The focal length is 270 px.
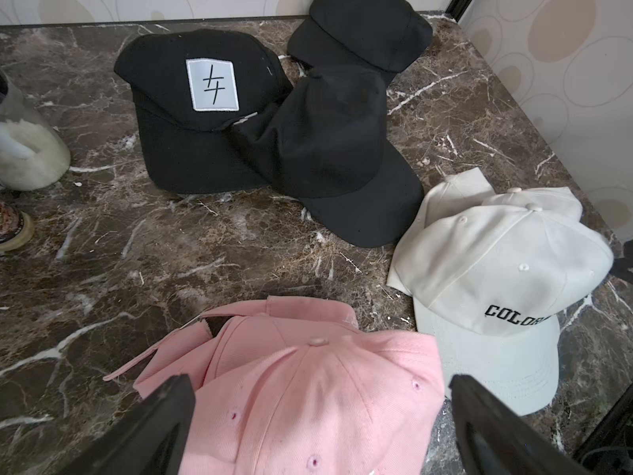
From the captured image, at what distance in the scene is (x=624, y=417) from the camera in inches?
13.32

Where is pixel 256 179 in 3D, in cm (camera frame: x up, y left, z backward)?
(6.1, 6.7, -29.9)

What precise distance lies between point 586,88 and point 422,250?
0.520m

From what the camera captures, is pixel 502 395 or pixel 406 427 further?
pixel 502 395

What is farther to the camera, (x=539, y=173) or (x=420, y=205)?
(x=539, y=173)

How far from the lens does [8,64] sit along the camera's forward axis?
1.003 ft

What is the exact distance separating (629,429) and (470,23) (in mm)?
775

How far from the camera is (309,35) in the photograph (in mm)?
429

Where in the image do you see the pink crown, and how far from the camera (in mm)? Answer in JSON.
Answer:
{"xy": [312, 415], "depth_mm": 146}

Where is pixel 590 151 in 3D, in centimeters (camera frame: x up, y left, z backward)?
(16.0, -54.4, -51.9)

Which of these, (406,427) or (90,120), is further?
(90,120)

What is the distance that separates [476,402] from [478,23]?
0.821 meters

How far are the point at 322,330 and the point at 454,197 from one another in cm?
24.1

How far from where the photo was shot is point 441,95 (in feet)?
1.597

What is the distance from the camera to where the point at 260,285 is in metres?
0.289

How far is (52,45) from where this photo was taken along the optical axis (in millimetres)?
328

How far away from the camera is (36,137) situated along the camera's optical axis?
242 millimetres

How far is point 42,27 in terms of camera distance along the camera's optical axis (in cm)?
33.3
